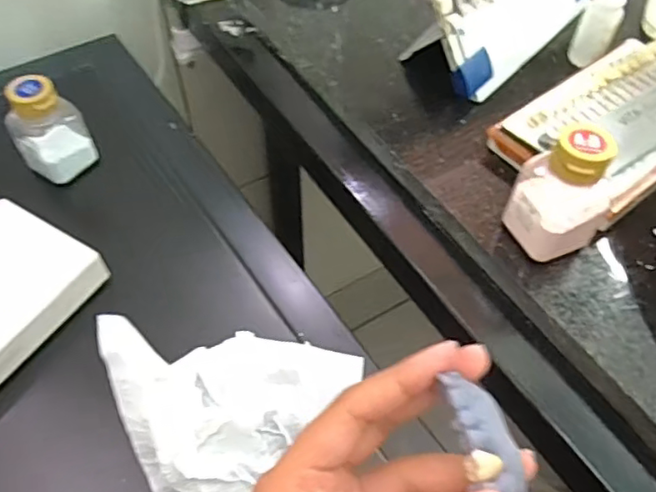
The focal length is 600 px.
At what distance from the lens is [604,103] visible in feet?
1.288

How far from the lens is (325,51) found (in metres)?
0.629

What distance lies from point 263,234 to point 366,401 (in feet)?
0.807

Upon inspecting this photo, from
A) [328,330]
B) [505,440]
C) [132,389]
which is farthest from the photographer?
[328,330]

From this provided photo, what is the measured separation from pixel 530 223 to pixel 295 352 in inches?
6.27

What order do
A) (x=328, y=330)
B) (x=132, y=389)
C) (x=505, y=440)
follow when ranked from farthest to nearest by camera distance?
1. (x=328, y=330)
2. (x=132, y=389)
3. (x=505, y=440)

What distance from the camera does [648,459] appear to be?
299mm

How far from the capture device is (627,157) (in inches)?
14.35

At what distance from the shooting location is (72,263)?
39.5cm

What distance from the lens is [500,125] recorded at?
15.36 inches

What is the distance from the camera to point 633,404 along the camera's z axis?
0.297 metres

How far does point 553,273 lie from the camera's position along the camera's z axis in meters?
0.341

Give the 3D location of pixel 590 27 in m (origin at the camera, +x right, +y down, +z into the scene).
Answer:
(0.186, -0.152, 0.435)

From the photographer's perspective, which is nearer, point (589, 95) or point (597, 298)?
point (597, 298)

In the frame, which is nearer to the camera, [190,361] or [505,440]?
[505,440]

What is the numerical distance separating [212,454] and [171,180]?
229mm

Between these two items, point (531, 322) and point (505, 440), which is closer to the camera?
point (505, 440)

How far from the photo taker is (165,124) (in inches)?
19.93

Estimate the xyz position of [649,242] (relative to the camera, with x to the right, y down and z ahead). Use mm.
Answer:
(192, -2, 356)

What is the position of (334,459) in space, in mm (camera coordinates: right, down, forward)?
(2, 76, 208)

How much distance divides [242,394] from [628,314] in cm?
22.4

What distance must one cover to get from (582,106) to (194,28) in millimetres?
333
